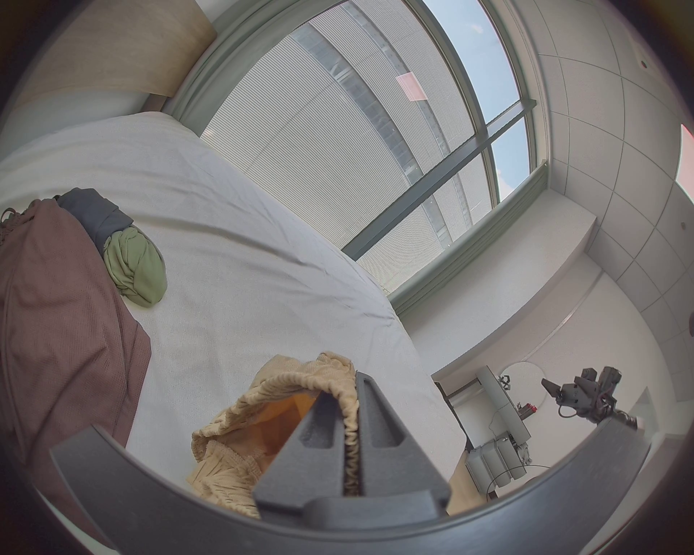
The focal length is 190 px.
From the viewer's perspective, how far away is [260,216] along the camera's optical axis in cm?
69.0

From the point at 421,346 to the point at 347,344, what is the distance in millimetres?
1666

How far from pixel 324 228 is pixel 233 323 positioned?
1.214 meters

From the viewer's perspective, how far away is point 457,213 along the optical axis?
1.626 m

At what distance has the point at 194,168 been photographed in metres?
0.486

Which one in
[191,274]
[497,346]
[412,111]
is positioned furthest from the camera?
[497,346]

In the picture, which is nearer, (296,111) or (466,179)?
(296,111)

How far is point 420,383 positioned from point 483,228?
169.6 centimetres

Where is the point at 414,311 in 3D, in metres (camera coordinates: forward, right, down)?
(2.116, 0.802, 0.393)

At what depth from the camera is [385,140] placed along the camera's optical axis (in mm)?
1110

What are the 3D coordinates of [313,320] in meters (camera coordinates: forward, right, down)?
(0.523, -0.094, 0.121)

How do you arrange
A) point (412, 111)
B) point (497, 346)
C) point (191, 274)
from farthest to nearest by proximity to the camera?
1. point (497, 346)
2. point (412, 111)
3. point (191, 274)

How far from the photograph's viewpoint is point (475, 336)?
162.7 centimetres

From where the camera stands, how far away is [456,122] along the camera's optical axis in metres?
1.110

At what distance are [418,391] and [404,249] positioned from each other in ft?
4.121

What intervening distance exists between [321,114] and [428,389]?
165.6cm

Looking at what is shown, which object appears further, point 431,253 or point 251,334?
point 431,253

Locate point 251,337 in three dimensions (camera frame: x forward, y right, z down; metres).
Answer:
(0.324, -0.179, 0.113)

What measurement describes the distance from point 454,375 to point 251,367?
2502 mm

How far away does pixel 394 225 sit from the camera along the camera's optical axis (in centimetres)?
144.8

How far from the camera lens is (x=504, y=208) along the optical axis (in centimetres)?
156.5

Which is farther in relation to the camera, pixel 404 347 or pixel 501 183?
pixel 501 183

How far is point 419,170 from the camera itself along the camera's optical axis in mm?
1338
